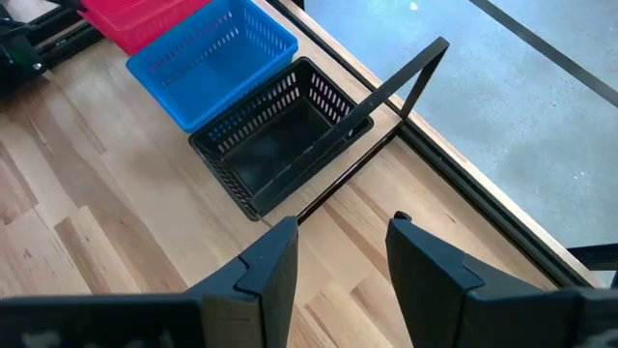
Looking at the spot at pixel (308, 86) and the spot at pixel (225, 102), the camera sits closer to the spot at pixel (225, 102).
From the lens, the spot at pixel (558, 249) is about 0.36 m away.
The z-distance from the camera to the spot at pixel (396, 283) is 0.10 m.
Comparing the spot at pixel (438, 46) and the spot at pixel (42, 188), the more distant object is the spot at pixel (42, 188).
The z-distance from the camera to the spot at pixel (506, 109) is 1.40 m.
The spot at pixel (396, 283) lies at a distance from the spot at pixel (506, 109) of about 1.59 m.
